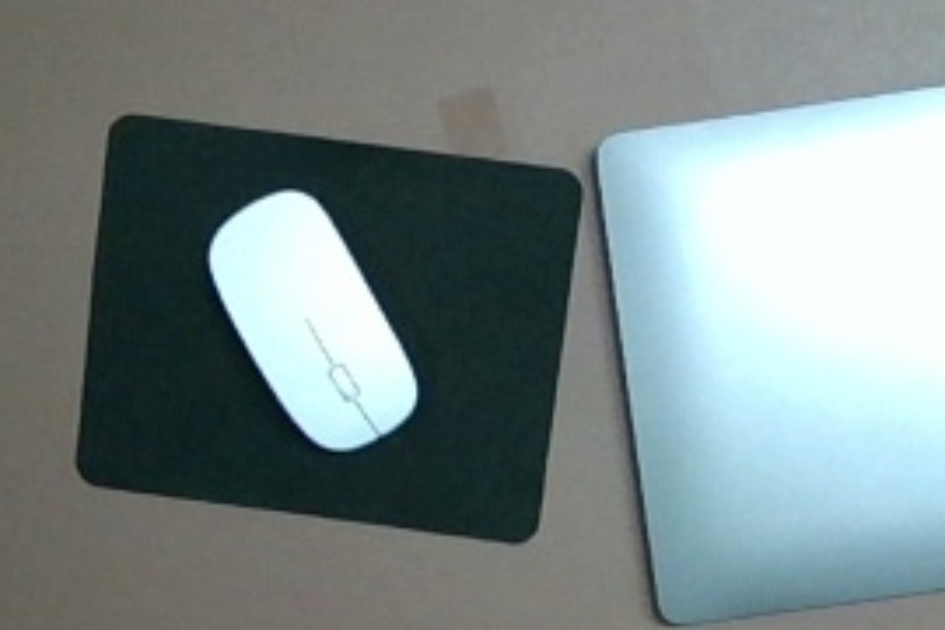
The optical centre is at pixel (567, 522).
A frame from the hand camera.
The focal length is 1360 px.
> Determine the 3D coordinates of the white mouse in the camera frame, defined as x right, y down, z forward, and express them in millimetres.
-105, -82, 563
